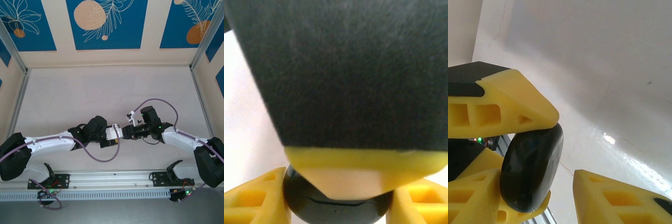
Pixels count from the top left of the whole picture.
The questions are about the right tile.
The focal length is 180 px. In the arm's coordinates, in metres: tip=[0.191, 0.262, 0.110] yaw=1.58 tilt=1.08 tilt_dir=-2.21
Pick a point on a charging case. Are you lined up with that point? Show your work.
Charging case: at (531, 172)
Going straight down, the gripper lands at: (638, 159)
Error right in the picture ~ 0.016 m (measured parallel to the ground, though from here the point appears left of the landing spot)
Error up in the picture ~ 0.007 m (measured parallel to the ground, though from here the point appears below the landing spot)
Picture right, in the arm's axes = (cos(yaw), sin(yaw)) = (cos(1.58), sin(1.58)) = (-0.009, 1.000)
Picture up, in the arm's axes = (-sin(yaw), cos(yaw)) = (-1.000, -0.009)
Move = error right * picture right + error up * picture up = 0.016 * (-0.009, 1.000) + 0.007 * (-1.000, -0.009) = (-0.007, 0.016) m
Target = tip + move = (0.191, 0.262) + (-0.007, 0.016) = (0.184, 0.278) m
Length of the move = sqrt((-0.007)**2 + 0.016**2) = 0.017 m
Lined up (within 0.02 m)? 0.017 < 0.02, so yes
